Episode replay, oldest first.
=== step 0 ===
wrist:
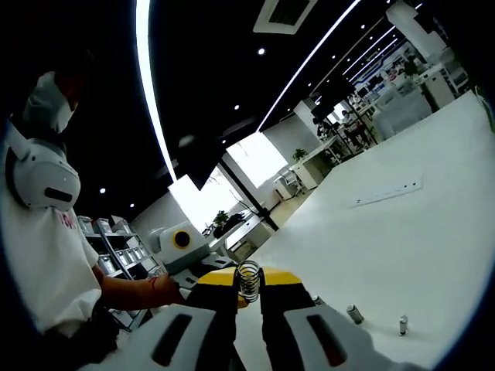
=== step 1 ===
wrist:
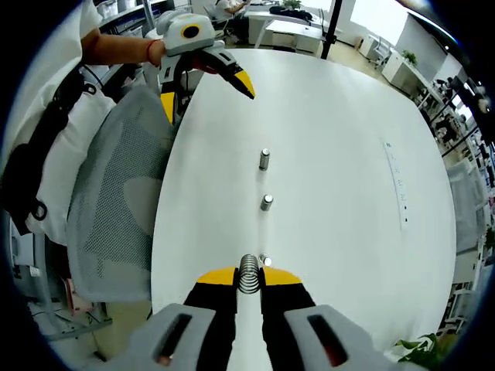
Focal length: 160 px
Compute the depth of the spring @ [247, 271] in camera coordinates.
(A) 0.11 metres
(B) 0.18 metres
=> (A) 0.11 metres
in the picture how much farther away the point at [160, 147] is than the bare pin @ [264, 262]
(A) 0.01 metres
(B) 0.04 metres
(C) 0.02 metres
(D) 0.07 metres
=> (D) 0.07 metres
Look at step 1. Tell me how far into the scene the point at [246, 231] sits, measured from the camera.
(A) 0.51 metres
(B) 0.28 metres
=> (B) 0.28 metres
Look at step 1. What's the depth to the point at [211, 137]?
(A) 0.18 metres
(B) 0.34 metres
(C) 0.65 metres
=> (B) 0.34 metres
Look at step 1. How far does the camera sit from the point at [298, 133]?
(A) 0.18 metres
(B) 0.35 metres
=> (B) 0.35 metres
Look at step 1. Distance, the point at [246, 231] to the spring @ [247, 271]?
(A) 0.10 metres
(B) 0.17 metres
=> (B) 0.17 metres
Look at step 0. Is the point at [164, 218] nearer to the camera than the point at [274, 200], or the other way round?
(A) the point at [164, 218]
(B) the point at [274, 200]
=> (A) the point at [164, 218]
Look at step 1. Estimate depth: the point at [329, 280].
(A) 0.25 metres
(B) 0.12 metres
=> (A) 0.25 metres
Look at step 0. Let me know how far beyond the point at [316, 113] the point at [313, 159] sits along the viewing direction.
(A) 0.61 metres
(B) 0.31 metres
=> (A) 0.61 metres
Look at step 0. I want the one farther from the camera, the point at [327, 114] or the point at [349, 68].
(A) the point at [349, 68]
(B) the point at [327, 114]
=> (A) the point at [349, 68]
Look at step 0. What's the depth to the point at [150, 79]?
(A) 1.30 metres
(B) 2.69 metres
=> (A) 1.30 metres
